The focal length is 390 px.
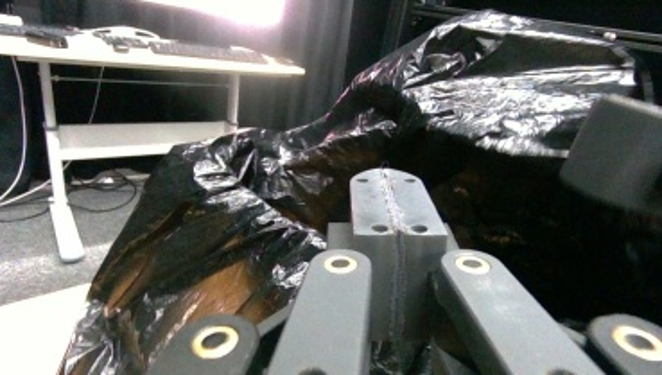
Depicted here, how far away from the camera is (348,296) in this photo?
6.3 centimetres

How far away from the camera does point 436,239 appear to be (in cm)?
8.1

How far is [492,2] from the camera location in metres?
1.265

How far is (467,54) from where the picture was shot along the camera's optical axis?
0.564 ft

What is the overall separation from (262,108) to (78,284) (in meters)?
1.314

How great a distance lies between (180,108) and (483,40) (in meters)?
1.988

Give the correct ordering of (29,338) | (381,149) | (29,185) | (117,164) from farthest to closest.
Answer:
(117,164) > (29,185) > (29,338) > (381,149)

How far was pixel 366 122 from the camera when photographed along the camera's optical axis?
7.14 inches

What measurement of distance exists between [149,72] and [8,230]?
2.772 ft

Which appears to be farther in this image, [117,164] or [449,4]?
[117,164]

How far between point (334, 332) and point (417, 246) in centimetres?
3.2

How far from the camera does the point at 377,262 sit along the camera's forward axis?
0.082 m

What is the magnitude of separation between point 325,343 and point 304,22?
93.21 inches

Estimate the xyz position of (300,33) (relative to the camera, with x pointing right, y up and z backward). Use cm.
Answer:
(-17.3, 88.6, -222.8)

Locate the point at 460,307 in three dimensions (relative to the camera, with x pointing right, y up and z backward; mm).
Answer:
(22, -20, -65)

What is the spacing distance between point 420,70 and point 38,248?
1.720m

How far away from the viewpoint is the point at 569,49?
0.516 ft

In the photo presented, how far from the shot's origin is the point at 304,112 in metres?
2.467

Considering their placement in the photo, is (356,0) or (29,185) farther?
(29,185)

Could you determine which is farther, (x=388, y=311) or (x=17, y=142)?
(x=17, y=142)

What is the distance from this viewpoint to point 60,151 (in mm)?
1560

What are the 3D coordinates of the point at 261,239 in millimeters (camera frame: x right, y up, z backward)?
(-29, -22, -165)

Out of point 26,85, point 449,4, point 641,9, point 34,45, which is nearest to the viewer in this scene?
point 641,9
